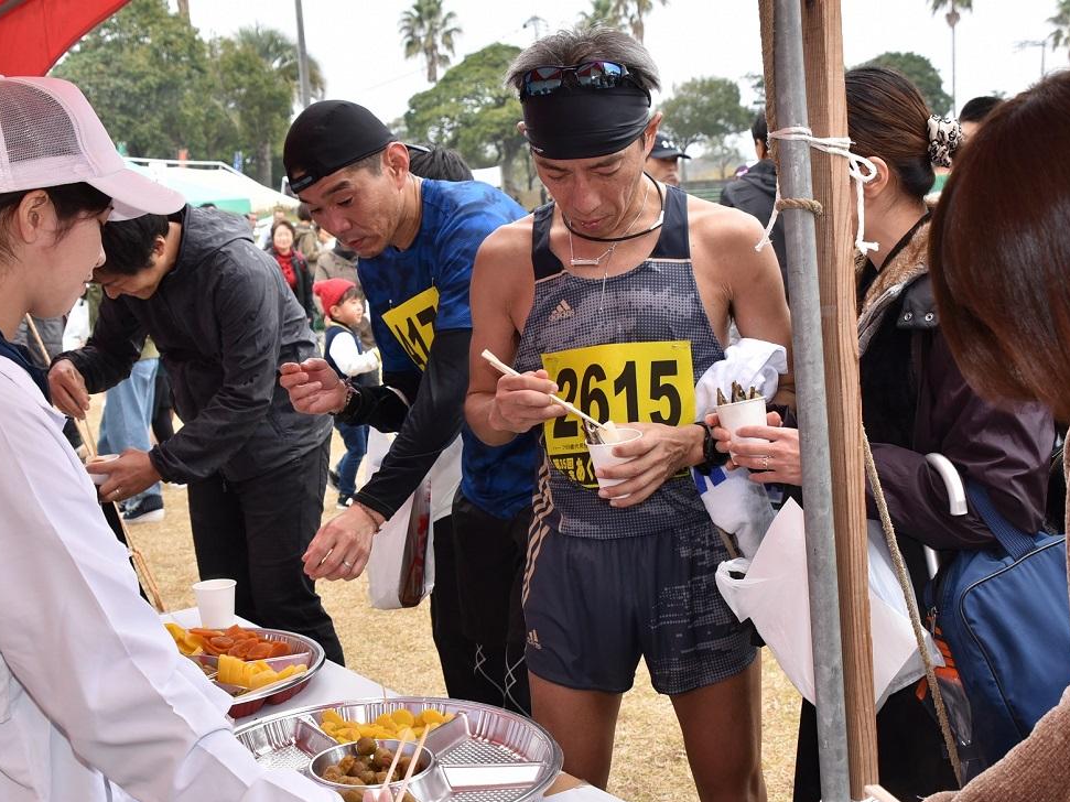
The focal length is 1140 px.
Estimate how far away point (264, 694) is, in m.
2.16
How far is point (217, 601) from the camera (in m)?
2.46
